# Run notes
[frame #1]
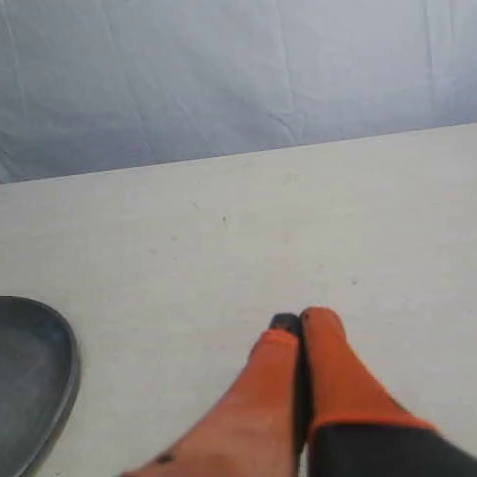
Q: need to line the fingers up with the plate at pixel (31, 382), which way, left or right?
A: left
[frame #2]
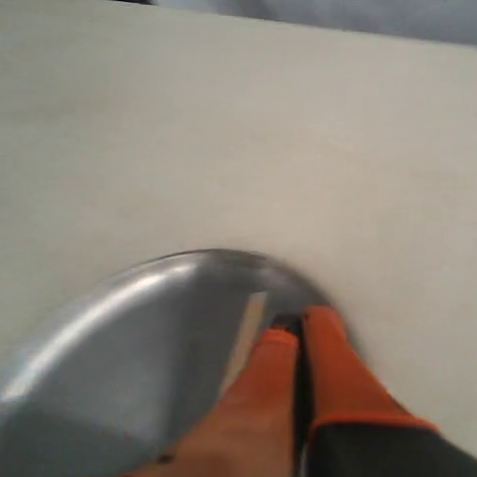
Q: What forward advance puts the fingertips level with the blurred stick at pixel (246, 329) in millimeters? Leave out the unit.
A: 204
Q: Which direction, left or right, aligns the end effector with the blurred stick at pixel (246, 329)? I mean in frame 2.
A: left
